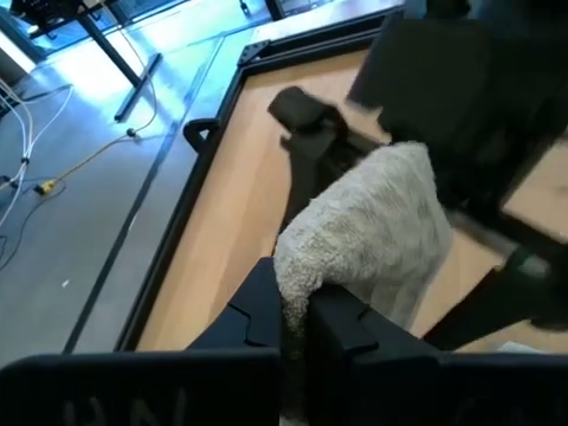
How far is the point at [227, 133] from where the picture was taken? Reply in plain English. Looks like 68.9 cm.
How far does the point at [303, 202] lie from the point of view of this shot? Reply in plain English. Roughly 20.1 cm from the viewpoint.
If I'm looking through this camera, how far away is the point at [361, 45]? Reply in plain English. Close to 66.6 cm.
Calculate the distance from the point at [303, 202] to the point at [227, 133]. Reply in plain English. Best guess: 52.0 cm.
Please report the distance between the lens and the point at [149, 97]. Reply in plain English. 281.7 cm.
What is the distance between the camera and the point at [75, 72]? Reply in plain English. 379.3 cm or so.
